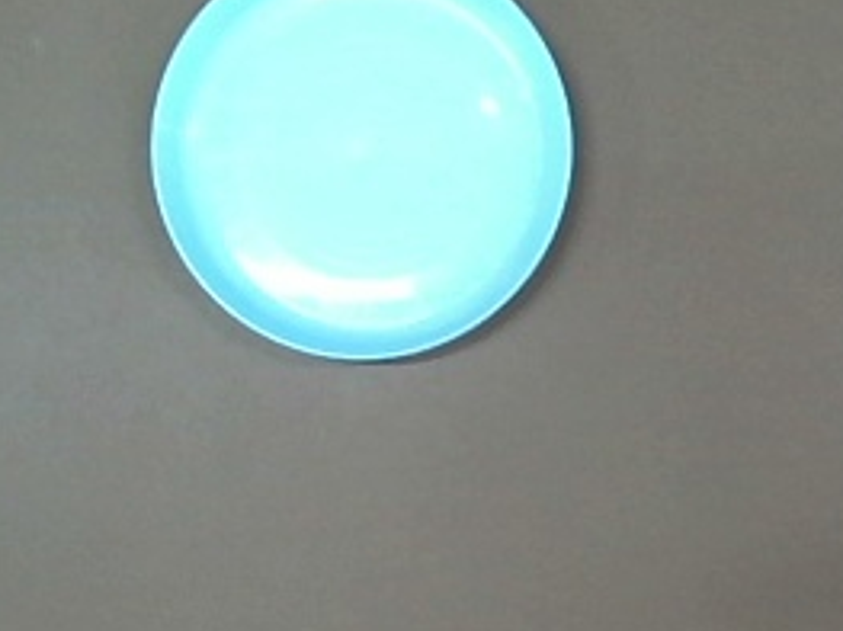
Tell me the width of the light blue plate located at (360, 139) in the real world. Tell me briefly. Roughly 18.5 centimeters.
